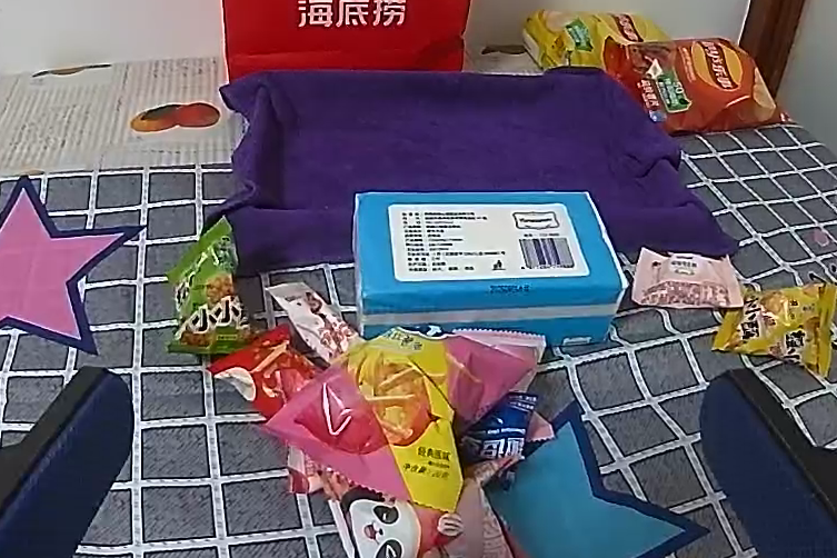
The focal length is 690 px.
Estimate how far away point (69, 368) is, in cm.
35.9
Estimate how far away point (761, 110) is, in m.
0.650
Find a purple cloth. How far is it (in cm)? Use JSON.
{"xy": [328, 136], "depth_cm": 58.1}
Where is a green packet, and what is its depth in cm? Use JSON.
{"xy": [210, 311], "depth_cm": 36.8}
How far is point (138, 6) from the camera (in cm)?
65.0
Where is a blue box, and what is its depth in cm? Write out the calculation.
Position in the image: (531, 261)
Endpoints: (356, 268), (621, 268)
Apparent size = 621 − 356 = 265 px
Physical size ≈ 15.8 cm
Depth = focal length × physical size ÷ apparent size = 690 × 15.8 ÷ 265 = 41.1 cm
